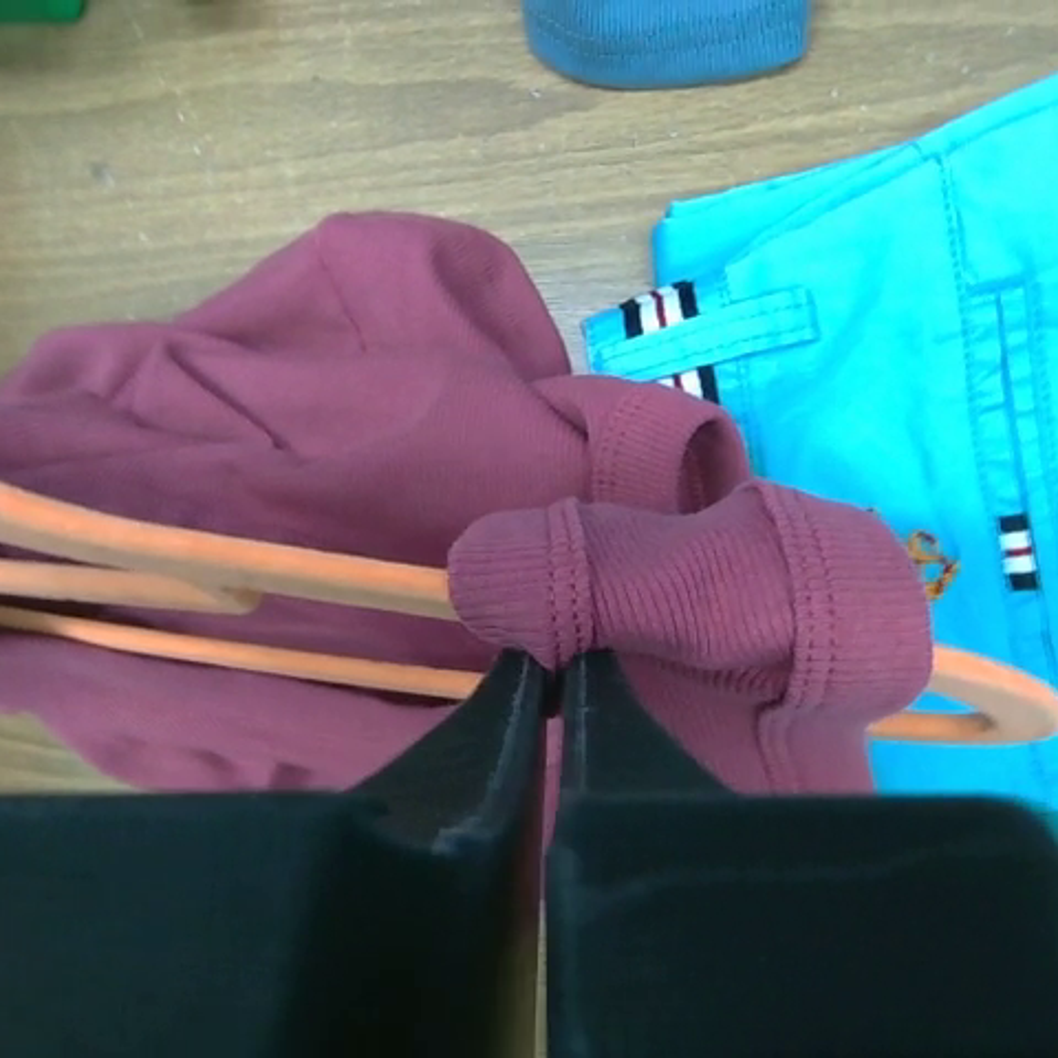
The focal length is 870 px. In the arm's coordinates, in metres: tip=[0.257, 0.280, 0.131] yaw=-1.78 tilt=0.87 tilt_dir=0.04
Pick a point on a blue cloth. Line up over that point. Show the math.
Blue cloth: at (598, 42)
Going straight down, the gripper lands at: (683, 583)
Error right in the image ≈ -0.019 m
Error up in the image ≈ 0.151 m
Image right, in the arm's axes = (cos(yaw), sin(yaw)) = (cos(-1.78), sin(-1.78)) = (-0.208, -0.978)
Image up, in the arm's axes = (-sin(yaw), cos(yaw)) = (0.978, -0.208)
Move = error right * image right + error up * image up = -0.019 * (-0.208, -0.978) + 0.151 * (0.978, -0.208) = (0.152, -0.013) m
Goal = tip + move = (0.257, 0.280) + (0.152, -0.013) = (0.409, 0.267) m
Distance to move = sqrt(0.152^2 + (-0.013)^2) = 0.153 m
Lined up to begin with (within 0.02 m)? 0.153 >= 0.02, so no
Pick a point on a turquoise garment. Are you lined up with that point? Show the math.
Turquoise garment: at (1003, 331)
Going straight down, the gripper lands at: (683, 583)
Error right in the image ≈ 0.084 m
Error up in the image ≈ 0.064 m
Image right, in the arm's axes = (cos(yaw), sin(yaw)) = (cos(-1.78), sin(-1.78)) = (-0.208, -0.978)
Image up, in the arm's axes = (-sin(yaw), cos(yaw)) = (0.978, -0.208)
Move = error right * image right + error up * image up = 0.084 * (-0.208, -0.978) + 0.064 * (0.978, -0.208) = (0.045, -0.095) m
Goal = tip + move = (0.257, 0.280) + (0.045, -0.095) = (0.302, 0.185) m
Distance to move = sqrt(0.045^2 + (-0.095)^2) = 0.105 m
Lined up (within 0.02 m)? 0.105 >= 0.02, so no
